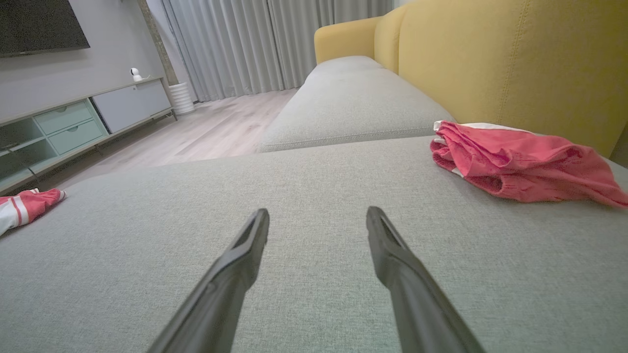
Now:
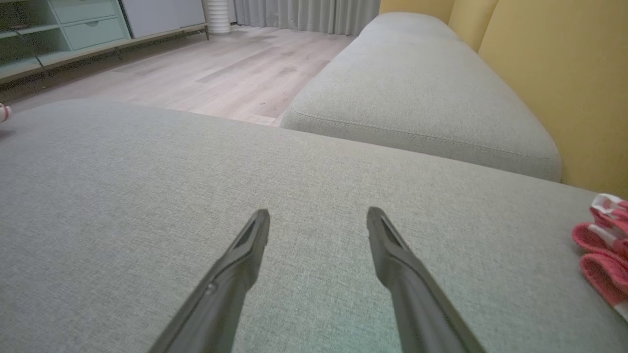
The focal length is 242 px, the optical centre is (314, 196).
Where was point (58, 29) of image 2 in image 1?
[44, 140]
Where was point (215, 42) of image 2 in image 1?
[183, 121]
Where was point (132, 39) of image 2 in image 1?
[110, 134]
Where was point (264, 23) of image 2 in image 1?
[223, 96]
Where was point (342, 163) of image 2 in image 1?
[298, 155]
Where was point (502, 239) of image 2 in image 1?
[391, 162]
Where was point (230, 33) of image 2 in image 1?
[195, 110]
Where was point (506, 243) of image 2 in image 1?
[393, 163]
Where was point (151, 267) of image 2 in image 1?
[200, 219]
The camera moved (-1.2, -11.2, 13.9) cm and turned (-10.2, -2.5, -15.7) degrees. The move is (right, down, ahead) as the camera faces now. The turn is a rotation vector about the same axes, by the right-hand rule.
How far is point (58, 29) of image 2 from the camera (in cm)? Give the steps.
In image 1: (44, 140)
Lens distortion: too large to triangulate
Depth by eye ≈ 137.7 cm
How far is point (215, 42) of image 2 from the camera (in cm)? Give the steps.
In image 1: (183, 121)
Lens distortion: small
Without the rotation = (183, 121) rotated by (10.2, 2.5, 15.7) degrees = (218, 38)
Parallax in y = 38 - 42 = -4 px, too small to triangulate
Depth by eye ≈ 247.8 cm
